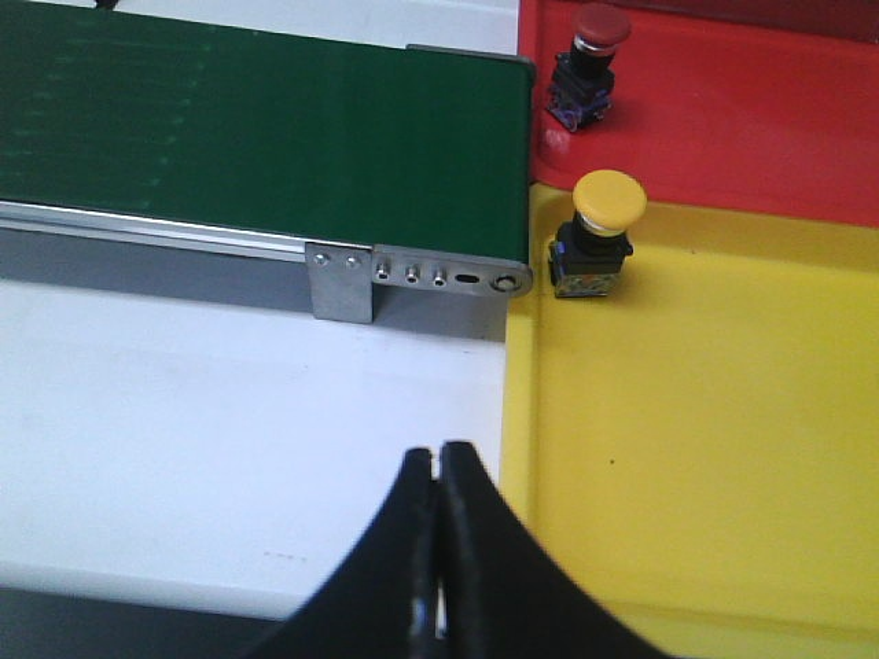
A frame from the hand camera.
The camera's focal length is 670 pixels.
the yellow button at column 609, row 202 breadth: 3.6 cm
camera-to-yellow button at column 609, row 202 distance: 34.5 cm
true distance the yellow button at column 609, row 202 to the red tray at column 742, row 122: 21.8 cm
the red button at column 600, row 26 → the yellow tray at column 688, row 440 length: 25.6 cm
distance from camera to the red button at column 600, row 26: 42.4 cm
camera range to the red tray at column 742, row 122: 49.5 cm
